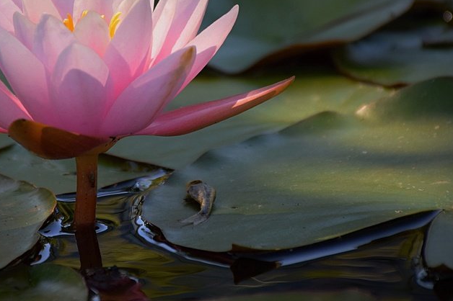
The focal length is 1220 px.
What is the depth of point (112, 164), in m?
0.462
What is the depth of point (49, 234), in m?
0.411
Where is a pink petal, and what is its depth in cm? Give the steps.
Pixel: (210, 111)
Edges: (135, 133), (293, 80)
Apparent size = √((293 - 135)² + (133 - 80)²) = 167 px
True size ≈ 5.3 cm
Depth = focal length × true size / apparent size = 1220 × 5.3 / 167 = 38.7 cm
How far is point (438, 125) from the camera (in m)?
0.447
